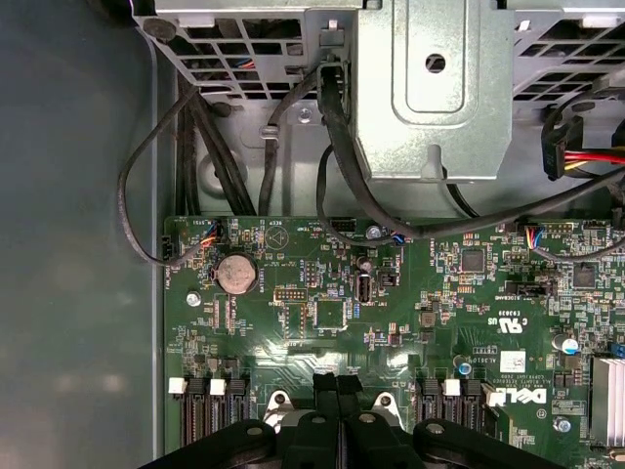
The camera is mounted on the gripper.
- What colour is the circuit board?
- The circuit board is green.
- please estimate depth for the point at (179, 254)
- 8.0 in.
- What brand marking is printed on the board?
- The board has "DELL" printed on it in white.
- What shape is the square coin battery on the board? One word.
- Round
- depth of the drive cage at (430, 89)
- The camera is 4.7 in from the drive cage at (430, 89).
